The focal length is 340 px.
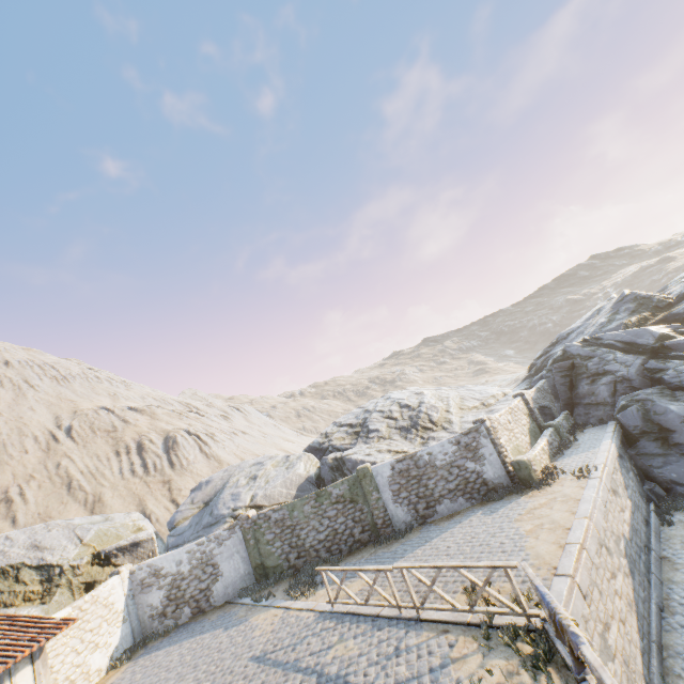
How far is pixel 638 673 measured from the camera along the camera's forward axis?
784cm

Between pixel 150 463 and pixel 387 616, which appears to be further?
pixel 150 463

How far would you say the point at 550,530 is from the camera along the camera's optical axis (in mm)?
10289

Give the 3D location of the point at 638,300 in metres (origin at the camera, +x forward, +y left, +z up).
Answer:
(25.03, -21.71, 3.01)

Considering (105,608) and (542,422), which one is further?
(542,422)

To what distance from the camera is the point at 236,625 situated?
12.8 m

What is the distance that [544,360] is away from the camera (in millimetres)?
30297

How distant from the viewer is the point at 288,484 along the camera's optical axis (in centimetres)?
1955

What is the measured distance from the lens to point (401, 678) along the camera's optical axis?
7051 millimetres

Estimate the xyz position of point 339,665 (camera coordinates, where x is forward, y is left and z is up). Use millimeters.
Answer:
(8227, 64, -7777)

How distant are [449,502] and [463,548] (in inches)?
150

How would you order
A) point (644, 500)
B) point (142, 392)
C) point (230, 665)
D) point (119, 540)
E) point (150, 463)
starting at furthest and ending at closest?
point (142, 392), point (150, 463), point (119, 540), point (644, 500), point (230, 665)

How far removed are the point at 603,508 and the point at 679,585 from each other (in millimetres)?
3311

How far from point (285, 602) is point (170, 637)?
585 centimetres

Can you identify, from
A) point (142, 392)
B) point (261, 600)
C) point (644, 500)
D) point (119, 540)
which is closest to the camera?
point (261, 600)

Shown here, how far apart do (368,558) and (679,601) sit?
32.2 feet

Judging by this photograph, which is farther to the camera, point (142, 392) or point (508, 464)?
point (142, 392)

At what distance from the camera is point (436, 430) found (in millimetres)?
22484

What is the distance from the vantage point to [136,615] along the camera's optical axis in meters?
15.3

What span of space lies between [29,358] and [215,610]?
3063 inches

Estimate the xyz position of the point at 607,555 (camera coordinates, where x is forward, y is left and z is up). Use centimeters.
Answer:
(966, -750, -602)

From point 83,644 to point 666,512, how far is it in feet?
78.9

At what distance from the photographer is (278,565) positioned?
15938 mm
